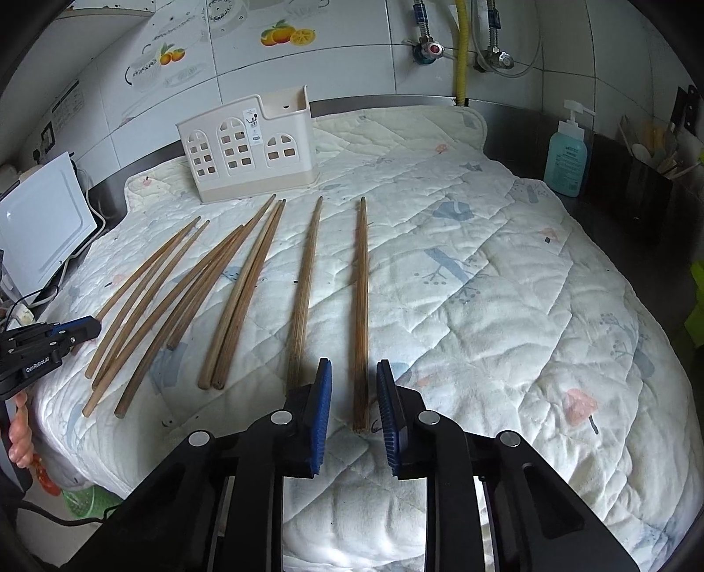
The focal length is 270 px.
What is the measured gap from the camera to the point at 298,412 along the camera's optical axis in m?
0.08

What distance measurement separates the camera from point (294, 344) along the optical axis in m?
0.15

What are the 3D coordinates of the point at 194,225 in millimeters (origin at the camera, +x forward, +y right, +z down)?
(305, -206, -97)

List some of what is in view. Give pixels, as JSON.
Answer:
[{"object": "blue soap bottle", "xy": [568, 163]}]

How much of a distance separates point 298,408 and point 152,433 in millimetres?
112

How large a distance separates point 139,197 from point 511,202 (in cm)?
71.8

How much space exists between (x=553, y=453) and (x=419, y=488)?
66 millimetres

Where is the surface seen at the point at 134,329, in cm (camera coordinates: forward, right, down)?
(17.8, -18.6, 2.6)

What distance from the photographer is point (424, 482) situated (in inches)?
3.60

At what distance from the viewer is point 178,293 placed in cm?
20.1

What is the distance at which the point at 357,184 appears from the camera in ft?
1.07

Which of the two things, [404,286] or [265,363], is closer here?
[265,363]

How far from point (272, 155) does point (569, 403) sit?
389 millimetres

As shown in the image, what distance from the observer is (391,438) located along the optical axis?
7.1 centimetres

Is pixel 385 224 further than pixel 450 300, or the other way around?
pixel 385 224

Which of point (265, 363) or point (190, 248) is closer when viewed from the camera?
point (265, 363)

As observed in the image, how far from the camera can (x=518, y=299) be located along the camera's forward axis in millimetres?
155

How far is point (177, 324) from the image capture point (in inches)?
6.86
